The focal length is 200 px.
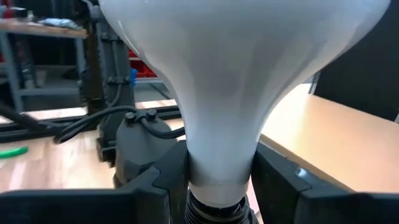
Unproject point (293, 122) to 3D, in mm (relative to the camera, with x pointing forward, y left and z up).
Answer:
(806, -372, -38)

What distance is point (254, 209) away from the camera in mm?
383

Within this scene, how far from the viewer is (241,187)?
0.310ft

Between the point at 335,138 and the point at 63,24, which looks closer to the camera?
the point at 335,138

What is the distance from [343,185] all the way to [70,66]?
2.94m

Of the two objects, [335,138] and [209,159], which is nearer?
[209,159]

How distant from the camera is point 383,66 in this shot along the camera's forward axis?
96.8cm

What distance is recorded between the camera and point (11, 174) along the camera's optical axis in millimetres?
391

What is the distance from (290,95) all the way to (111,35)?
110.6 centimetres

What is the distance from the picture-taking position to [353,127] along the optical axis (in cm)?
84.0

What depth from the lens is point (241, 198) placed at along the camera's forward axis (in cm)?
10.4

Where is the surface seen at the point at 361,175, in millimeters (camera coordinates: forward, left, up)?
(521, -420, -165)

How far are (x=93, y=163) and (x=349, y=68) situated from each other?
1.29 meters

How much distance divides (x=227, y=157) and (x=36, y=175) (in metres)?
0.47

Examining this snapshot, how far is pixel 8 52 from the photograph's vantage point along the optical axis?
1787 millimetres

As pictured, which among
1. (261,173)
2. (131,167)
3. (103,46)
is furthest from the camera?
(103,46)

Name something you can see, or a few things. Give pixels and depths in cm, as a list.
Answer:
- bulb (237,62): 5.8 cm
- socket (215,208): 9.8 cm

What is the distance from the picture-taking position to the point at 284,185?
6.7 centimetres
